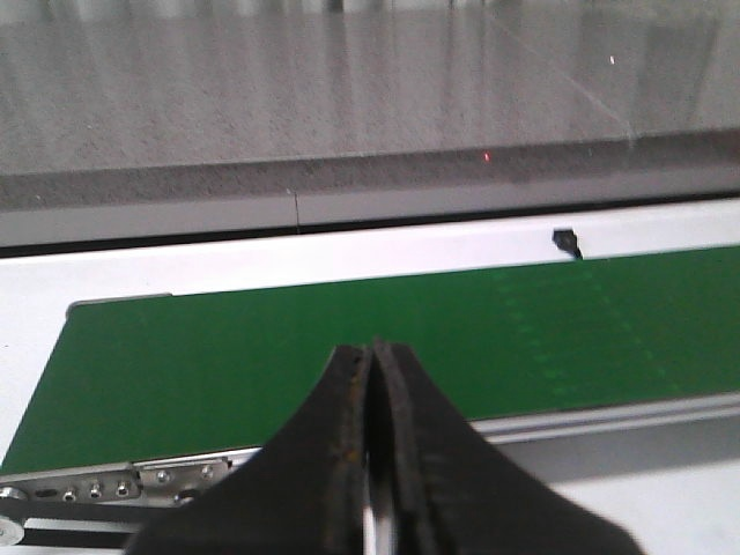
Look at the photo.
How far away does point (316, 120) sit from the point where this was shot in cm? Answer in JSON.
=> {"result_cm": 67.0}
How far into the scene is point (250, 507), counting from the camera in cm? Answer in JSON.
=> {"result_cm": 6.2}
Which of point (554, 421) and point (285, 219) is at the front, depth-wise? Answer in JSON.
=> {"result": "point (554, 421)"}
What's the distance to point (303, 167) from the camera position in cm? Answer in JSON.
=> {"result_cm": 59.6}
